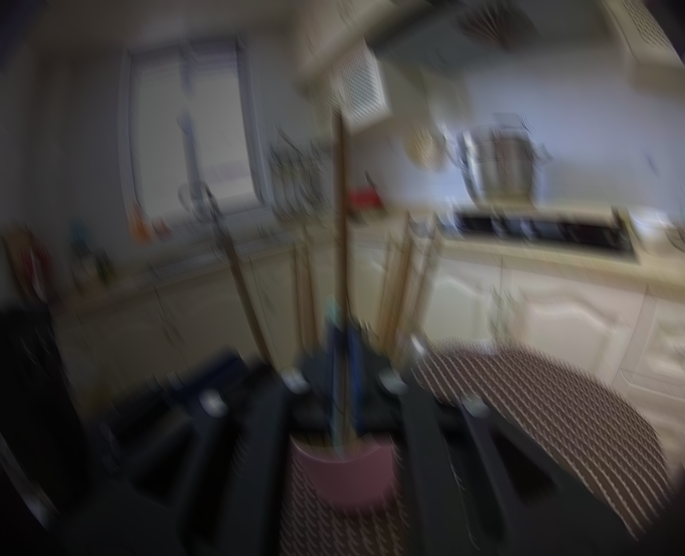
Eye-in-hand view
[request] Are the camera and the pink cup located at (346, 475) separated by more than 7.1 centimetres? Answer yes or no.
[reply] Yes
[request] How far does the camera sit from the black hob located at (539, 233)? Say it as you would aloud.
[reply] Sixty-one centimetres
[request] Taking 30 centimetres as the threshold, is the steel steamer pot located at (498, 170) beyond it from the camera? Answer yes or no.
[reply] Yes
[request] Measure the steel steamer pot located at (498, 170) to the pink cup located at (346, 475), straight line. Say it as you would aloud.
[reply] Eighty-eight centimetres
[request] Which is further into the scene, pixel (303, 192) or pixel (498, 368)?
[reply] Pixel (303, 192)
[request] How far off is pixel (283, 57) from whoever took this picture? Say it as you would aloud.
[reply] One hundred forty-one centimetres
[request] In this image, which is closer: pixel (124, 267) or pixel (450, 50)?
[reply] Pixel (450, 50)
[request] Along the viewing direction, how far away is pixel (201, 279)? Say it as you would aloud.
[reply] Ninety-three centimetres
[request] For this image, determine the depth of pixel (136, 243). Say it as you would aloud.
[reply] One hundred eighteen centimetres
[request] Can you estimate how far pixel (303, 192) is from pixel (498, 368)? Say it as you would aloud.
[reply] One hundred fifty-six centimetres
